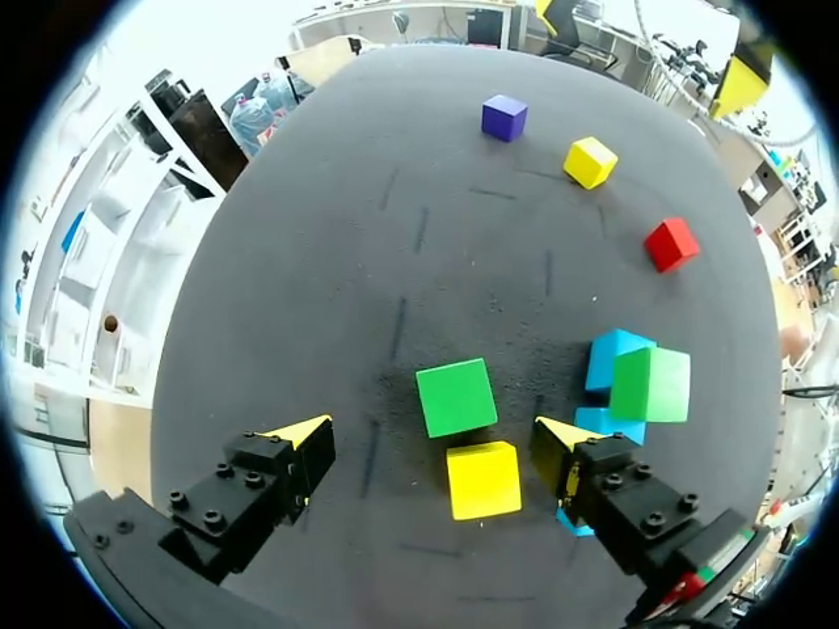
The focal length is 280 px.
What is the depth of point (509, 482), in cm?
10.0
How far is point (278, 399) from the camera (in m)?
0.144
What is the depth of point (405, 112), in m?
0.221
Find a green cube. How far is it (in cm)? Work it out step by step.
Position in the image: (455, 396)
Edges: (420, 406), (492, 390)
Apparent span = sqrt((492 - 420)**2 + (406 - 390)**2) = 74 px
True span ~ 3.1 cm
Depth = focal length * true span / apparent span = 280 * 3.1 / 74 = 11.7 cm
